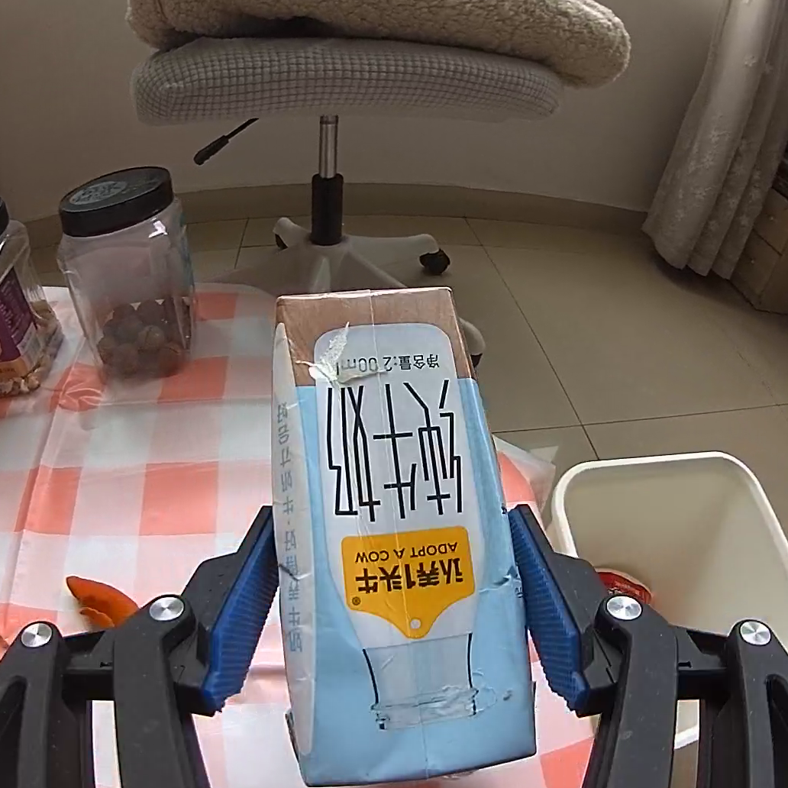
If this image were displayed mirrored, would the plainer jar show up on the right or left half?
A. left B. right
B
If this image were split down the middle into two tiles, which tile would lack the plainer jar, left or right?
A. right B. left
A
